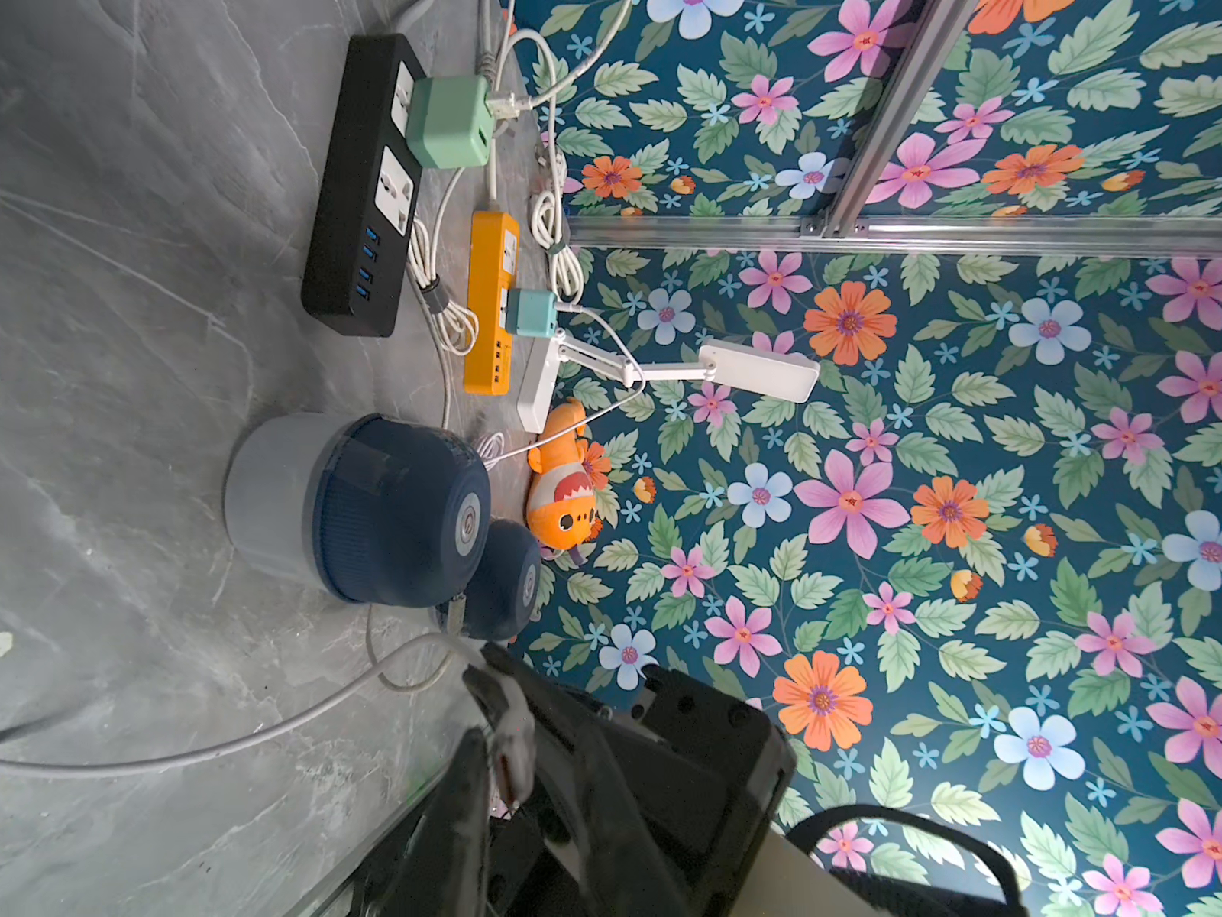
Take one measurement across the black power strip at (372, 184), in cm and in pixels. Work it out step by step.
Physical span ≈ 5.5 cm
Edge pixels: (323, 175), (417, 193)
Apparent span = sqrt((417 - 323)^2 + (193 - 175)^2) = 96 px
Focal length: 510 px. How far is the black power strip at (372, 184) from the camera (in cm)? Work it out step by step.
Depth = focal length * physical span / apparent span = 510 * 5.5 / 96 = 29.2 cm
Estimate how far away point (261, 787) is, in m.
0.298
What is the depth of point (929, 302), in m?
0.744
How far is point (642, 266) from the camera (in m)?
0.858
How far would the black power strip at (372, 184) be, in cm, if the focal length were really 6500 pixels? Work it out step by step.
Depth = focal length * physical span / apparent span = 6500 * 5.5 / 96 = 372.4 cm
